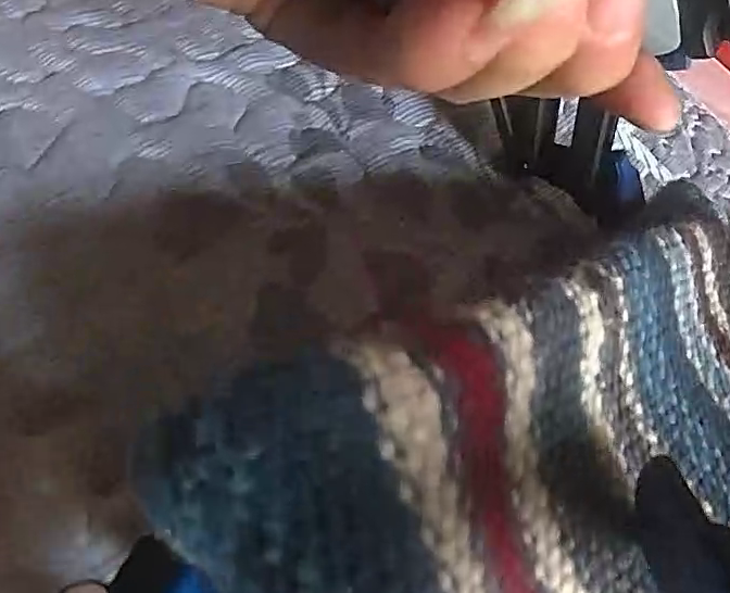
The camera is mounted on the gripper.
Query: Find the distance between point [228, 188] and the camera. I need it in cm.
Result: ~19.3 cm
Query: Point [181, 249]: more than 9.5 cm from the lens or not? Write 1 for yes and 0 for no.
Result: 1
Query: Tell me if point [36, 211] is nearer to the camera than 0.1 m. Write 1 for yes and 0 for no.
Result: 0
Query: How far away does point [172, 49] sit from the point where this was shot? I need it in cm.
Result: ~22.1 cm
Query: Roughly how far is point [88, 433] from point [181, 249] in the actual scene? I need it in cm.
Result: ~5.9 cm
